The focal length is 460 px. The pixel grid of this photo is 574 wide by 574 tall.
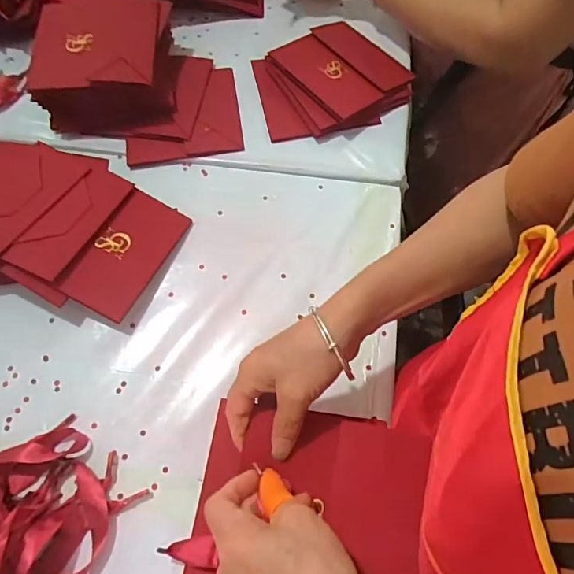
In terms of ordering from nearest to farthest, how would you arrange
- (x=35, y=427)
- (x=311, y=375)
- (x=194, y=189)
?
1. (x=311, y=375)
2. (x=35, y=427)
3. (x=194, y=189)

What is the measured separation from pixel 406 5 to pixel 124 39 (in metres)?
0.336

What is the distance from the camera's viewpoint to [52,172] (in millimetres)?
488

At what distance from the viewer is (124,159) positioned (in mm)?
558

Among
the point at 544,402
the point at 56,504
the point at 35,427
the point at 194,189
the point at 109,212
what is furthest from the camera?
the point at 194,189

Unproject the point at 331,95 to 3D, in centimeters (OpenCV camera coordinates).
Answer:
(5.5, -23.9, 57.0)

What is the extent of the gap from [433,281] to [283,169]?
0.275 meters

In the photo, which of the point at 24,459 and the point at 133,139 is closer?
the point at 24,459

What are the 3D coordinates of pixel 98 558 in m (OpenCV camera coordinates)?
(-0.152, 0.219, 0.384)

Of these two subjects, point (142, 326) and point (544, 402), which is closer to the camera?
point (544, 402)

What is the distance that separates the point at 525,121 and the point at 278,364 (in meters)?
0.552

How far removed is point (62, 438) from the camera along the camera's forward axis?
0.420 meters

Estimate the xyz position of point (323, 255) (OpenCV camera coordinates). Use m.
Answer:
(0.040, -0.035, 0.504)

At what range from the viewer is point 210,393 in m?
0.447

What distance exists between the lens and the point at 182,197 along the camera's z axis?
0.529 m

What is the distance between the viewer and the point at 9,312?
481mm

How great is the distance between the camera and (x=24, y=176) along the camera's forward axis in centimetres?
48.1

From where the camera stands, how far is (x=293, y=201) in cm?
53.5

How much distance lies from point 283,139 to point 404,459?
388 millimetres

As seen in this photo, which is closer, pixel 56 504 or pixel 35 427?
pixel 56 504

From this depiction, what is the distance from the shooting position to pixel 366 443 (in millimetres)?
338

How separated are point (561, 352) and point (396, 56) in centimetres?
56.8

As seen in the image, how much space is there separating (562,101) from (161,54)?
0.552m
